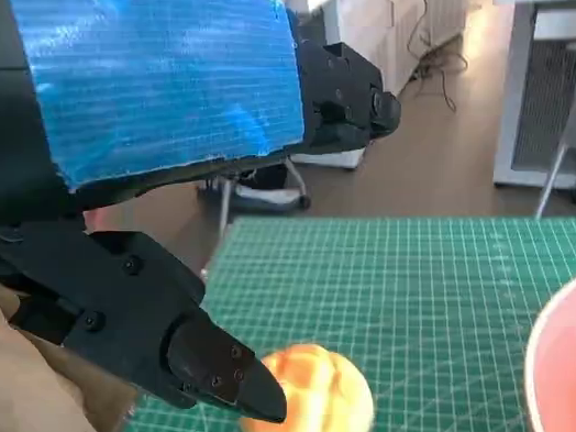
[request] From this vantage point, how far off is the pale round bun located at (310, 406)?
[reply] About 0.232m.
[request] Of the surface at (510, 244) and the surface at (374, 196), which is a longer way from the camera?
[reply] The surface at (374, 196).
[request] Is the surface at (312, 331) less than 0.19m out from the lens?
[reply] No.
